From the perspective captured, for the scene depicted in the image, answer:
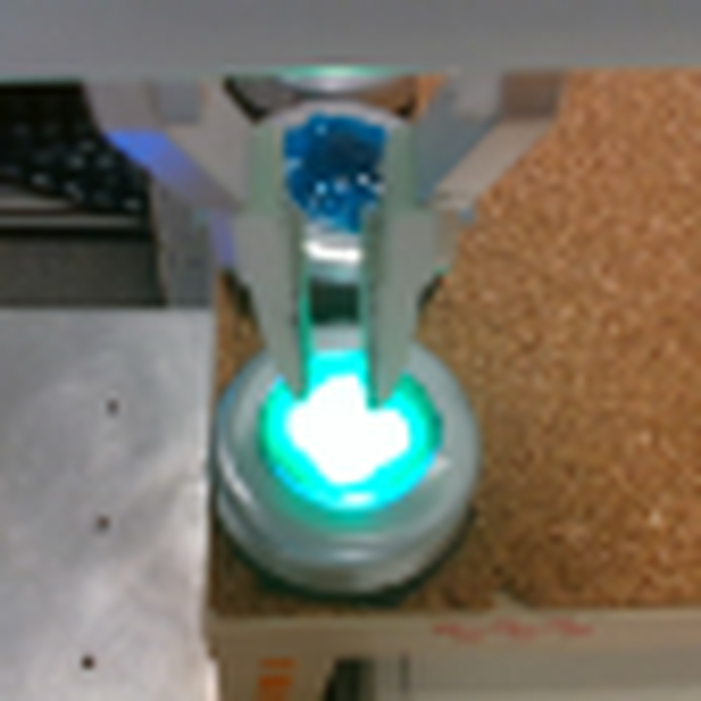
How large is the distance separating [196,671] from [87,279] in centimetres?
130.5

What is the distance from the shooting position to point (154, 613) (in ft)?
2.156

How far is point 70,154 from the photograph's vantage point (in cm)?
186.8

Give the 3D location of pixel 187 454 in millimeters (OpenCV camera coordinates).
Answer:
(-142, 86, 728)

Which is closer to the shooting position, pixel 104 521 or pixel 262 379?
pixel 262 379

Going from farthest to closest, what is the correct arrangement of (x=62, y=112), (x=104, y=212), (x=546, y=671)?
(x=62, y=112) > (x=104, y=212) > (x=546, y=671)

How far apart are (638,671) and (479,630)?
0.423 ft

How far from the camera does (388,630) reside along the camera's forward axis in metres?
0.238

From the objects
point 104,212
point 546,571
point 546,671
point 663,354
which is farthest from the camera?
point 104,212

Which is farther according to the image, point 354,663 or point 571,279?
point 354,663

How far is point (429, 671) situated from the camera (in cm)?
33.0

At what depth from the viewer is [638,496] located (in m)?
0.253

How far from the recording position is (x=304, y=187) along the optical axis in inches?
9.66

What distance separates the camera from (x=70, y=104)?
1.943m

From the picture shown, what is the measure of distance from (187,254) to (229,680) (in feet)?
4.309

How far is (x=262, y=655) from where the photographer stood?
255 mm

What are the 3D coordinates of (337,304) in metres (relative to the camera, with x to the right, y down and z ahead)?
(-0.006, -0.014, 0.250)

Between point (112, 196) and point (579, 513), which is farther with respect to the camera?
point (112, 196)

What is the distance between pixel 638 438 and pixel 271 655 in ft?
0.413

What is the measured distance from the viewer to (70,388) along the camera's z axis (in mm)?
749

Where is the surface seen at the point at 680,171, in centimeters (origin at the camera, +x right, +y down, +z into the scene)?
(11.8, -6.7, 32.6)

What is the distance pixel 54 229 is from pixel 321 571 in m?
1.765

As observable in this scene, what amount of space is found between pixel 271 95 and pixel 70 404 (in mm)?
519
